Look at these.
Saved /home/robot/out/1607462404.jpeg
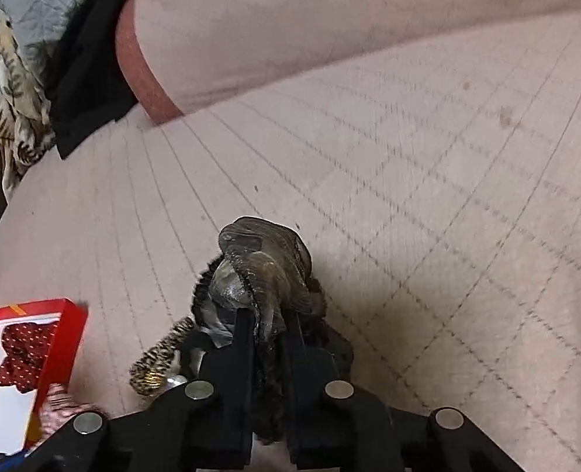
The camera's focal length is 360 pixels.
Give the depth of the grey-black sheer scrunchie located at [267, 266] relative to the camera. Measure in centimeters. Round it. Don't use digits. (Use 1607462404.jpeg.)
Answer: Thirteen centimetres
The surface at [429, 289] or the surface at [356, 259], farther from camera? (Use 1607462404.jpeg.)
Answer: The surface at [356, 259]
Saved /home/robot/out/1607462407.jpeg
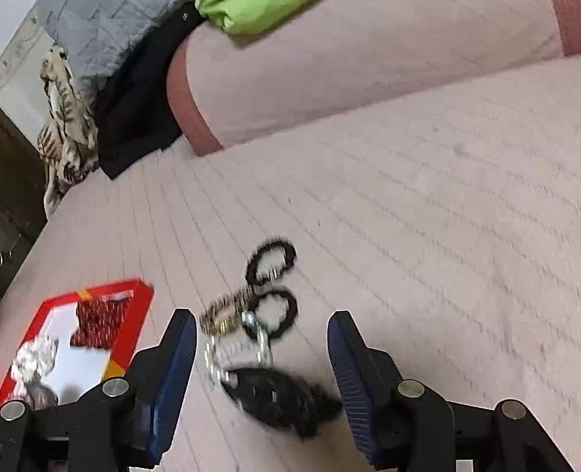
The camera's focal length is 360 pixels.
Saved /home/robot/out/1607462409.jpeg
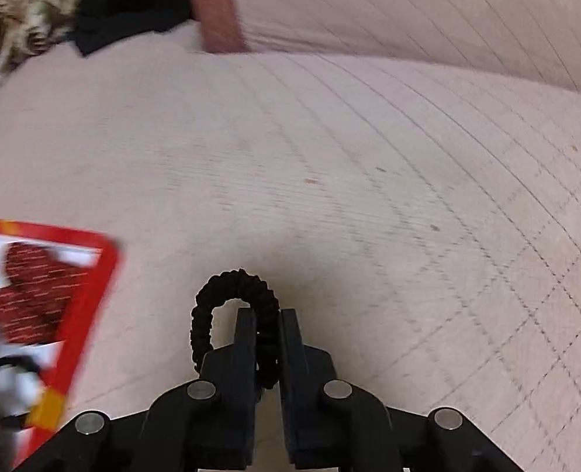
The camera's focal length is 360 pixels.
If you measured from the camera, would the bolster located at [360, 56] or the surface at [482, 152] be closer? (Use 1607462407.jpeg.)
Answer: The surface at [482, 152]
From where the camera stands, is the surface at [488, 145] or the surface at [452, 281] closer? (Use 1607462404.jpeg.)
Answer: The surface at [452, 281]
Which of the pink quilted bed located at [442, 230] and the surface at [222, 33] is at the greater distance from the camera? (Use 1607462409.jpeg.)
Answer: The surface at [222, 33]
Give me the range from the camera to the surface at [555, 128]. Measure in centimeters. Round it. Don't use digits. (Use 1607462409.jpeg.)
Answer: Twenty-six centimetres
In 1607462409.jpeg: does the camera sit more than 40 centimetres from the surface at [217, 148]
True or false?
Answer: False
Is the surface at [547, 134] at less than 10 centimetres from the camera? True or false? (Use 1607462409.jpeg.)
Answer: False
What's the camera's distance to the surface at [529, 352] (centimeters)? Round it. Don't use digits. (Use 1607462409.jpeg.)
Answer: Seventeen centimetres
